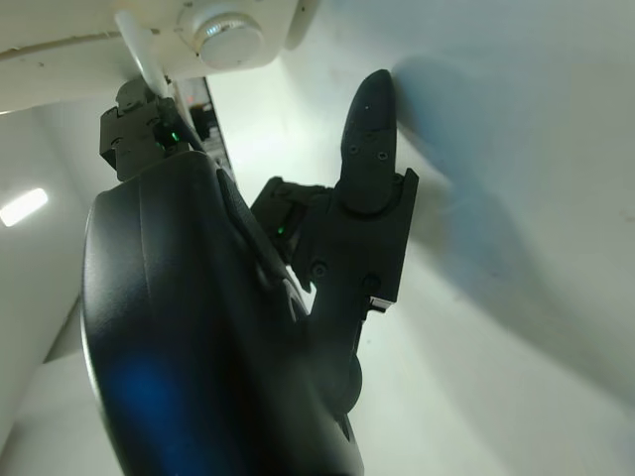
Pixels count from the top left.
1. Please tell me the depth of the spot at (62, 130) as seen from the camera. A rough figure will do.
Approx. 2.9 m
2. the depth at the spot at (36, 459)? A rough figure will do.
Approx. 1.9 m
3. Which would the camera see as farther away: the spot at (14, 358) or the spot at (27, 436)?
The spot at (14, 358)
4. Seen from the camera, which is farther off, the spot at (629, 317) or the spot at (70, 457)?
The spot at (70, 457)
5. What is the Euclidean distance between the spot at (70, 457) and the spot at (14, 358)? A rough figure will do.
Approx. 1.3 m
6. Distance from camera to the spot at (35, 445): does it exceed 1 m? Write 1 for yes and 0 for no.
1
